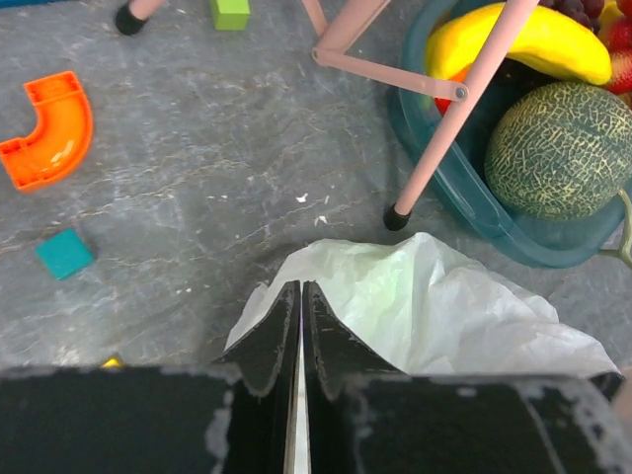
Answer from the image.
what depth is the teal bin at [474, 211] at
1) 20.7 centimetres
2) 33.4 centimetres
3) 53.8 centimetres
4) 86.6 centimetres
2
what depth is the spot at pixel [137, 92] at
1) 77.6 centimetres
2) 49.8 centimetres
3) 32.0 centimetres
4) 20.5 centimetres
3
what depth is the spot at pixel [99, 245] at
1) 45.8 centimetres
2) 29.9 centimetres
2
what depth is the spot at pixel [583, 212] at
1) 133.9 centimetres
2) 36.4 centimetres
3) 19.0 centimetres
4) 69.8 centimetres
2
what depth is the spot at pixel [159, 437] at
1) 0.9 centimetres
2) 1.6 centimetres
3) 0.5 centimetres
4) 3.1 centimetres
4
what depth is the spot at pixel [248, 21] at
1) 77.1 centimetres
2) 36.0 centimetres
2
